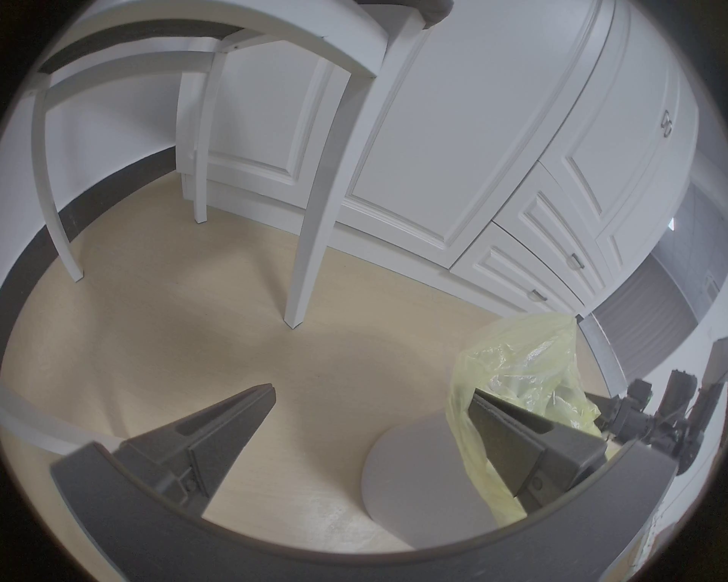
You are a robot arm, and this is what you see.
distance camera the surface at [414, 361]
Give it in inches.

15.4 inches.

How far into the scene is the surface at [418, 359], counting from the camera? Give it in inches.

15.7 inches.

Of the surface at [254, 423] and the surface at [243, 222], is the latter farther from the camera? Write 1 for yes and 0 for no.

1

